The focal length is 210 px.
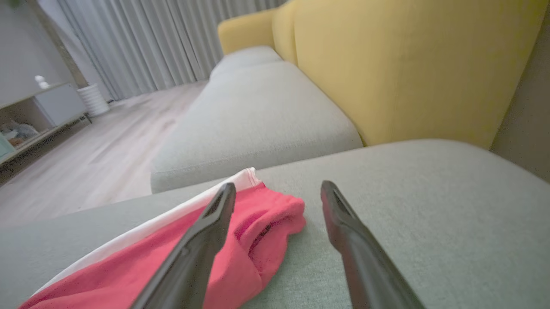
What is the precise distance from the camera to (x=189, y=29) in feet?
9.29

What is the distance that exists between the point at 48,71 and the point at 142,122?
1.46 metres

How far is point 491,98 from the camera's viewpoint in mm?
420

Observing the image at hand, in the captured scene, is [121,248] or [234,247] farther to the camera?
[121,248]

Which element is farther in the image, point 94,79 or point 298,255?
point 94,79

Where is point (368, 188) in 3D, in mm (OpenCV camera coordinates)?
(125, 22, 283)

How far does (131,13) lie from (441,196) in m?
3.81

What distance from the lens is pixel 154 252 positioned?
0.737ft

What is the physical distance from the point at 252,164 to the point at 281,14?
1.52m

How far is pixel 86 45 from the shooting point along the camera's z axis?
2.78 meters

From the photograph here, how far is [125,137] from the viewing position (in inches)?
69.92

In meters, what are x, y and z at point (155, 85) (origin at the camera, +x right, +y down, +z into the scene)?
(-1.818, -1.308, 3.165)

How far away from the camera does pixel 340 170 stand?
33.1cm

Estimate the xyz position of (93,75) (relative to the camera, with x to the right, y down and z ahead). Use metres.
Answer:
(-2.576, -1.367, 2.887)

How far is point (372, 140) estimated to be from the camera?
1.730 feet

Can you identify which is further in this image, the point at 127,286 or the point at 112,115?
the point at 112,115

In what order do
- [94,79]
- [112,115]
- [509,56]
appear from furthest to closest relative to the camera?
1. [94,79]
2. [112,115]
3. [509,56]

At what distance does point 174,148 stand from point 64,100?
2492mm

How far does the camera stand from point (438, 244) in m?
0.20

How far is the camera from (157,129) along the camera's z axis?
1.76m

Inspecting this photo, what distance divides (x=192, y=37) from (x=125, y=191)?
267.9 centimetres

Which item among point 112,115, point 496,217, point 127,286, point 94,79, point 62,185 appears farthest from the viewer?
point 94,79

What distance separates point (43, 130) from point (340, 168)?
2858 millimetres
